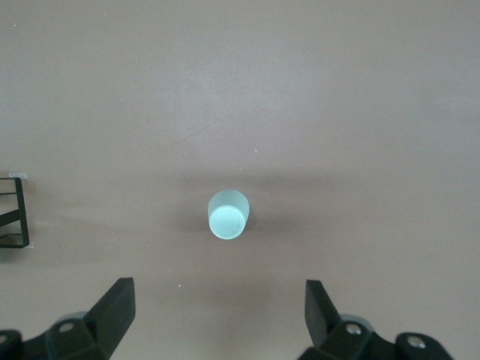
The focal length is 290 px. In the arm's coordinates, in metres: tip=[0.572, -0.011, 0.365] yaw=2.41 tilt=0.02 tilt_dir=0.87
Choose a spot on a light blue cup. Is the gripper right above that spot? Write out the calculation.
Light blue cup: at (229, 206)
Spot straight below the gripper: (233, 185)
Offset right in the picture: about -0.007 m
Offset up in the picture: about -0.019 m
Picture right, in the arm's axes = (cos(yaw), sin(yaw)) = (cos(2.41), sin(2.41)) = (-0.744, 0.668)
Picture up, in the arm's axes = (-sin(yaw), cos(yaw)) = (-0.668, -0.744)
Move = offset right * picture right + offset up * picture up = -0.007 * (-0.744, 0.668) + (-0.019) * (-0.668, -0.744) = (0.018, 0.009) m
Target = tip + move = (0.572, -0.011) + (0.018, 0.009) = (0.590, -0.002) m
Distance to move = sqrt(0.018^2 + 0.009^2) = 0.02012 m
Lined up (within 0.02 m)? 0.02012 >= 0.02, so no
